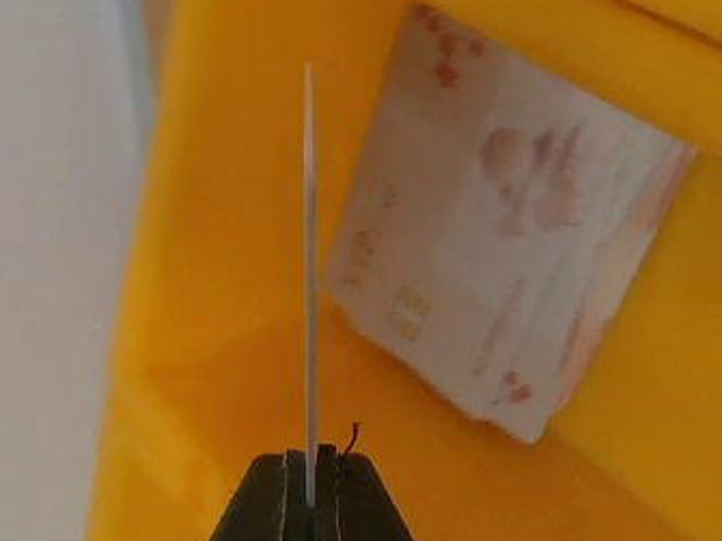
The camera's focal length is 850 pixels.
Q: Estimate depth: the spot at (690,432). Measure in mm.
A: 184 mm.
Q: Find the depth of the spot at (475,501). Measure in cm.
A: 18.2 cm.
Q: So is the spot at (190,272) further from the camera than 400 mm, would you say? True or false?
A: False.
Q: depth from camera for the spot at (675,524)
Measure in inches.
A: 7.5 in.
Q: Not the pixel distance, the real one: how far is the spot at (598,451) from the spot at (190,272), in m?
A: 0.101 m.
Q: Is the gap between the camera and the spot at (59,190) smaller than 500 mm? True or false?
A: True.
